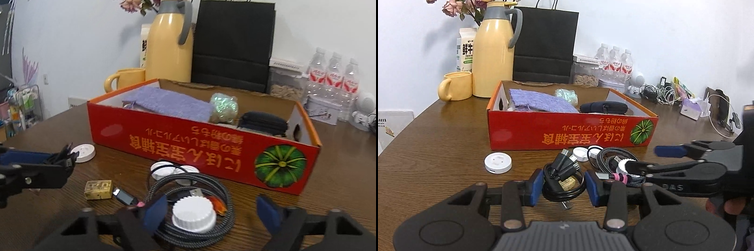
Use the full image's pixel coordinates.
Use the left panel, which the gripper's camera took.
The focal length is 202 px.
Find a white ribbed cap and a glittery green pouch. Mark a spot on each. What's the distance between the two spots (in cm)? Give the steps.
White ribbed cap: at (194, 214), depth: about 17.0 cm
Glittery green pouch: at (224, 107), depth: about 38.6 cm
Difference in the image plane: about 14.4 cm
Depth difference = 38.6 - 17.0 = 21.6 cm
Straight-line distance = sqrt(difference in the image plane^2 + depth difference^2) = sqrt(14.4^2 + 21.6^2) = 26.0 cm
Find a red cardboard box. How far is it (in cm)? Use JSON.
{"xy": [201, 149], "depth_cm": 23.9}
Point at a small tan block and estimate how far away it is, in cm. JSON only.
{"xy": [99, 189], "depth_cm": 19.2}
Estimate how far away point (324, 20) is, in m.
0.509
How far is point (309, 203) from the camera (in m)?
0.223
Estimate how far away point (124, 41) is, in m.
0.794
